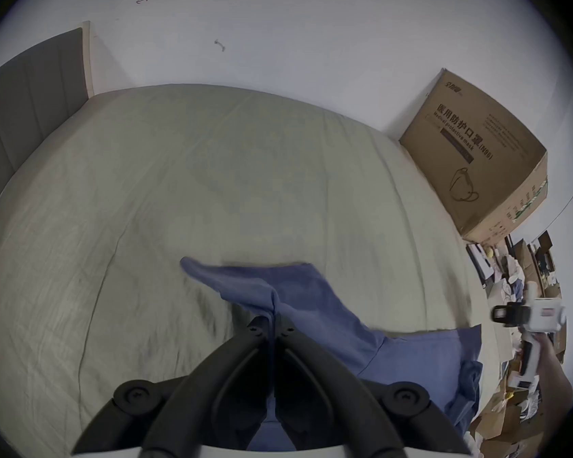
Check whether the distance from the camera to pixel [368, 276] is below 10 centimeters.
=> no
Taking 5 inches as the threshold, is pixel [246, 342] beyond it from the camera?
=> no
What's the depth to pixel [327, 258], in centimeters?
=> 27.0 centimeters, roughly.
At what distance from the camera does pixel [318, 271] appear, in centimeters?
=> 25.0 centimeters from the camera.
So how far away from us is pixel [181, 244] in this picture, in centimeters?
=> Close to 21.3 centimeters.
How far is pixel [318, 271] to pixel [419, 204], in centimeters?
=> Approximately 44.1 centimeters.
